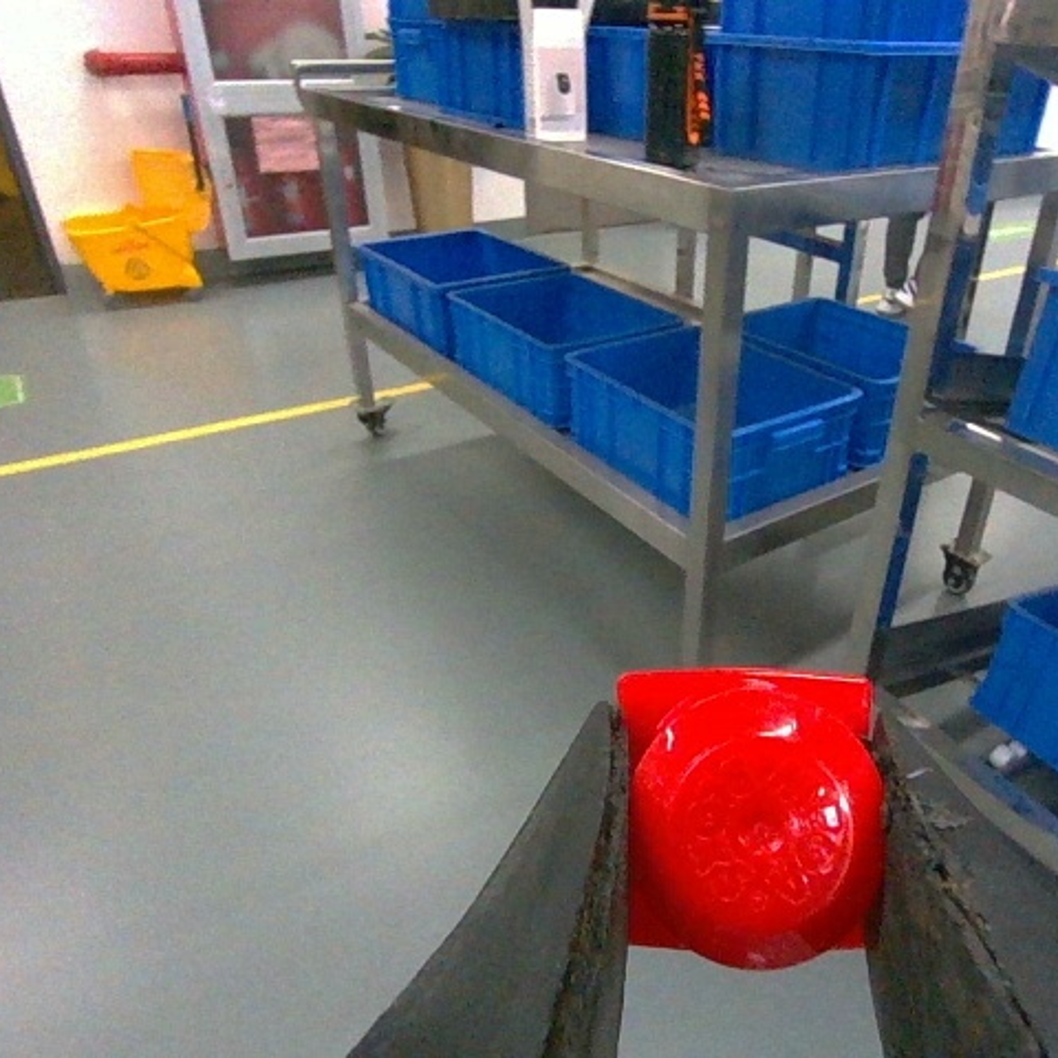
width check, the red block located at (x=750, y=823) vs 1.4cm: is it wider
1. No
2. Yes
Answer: 2.
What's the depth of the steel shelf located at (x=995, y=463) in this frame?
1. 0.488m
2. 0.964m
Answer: 2.
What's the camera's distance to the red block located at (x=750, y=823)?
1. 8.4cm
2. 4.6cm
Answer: 1.
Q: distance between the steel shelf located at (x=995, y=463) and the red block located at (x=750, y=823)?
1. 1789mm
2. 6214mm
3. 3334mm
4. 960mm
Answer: 4.
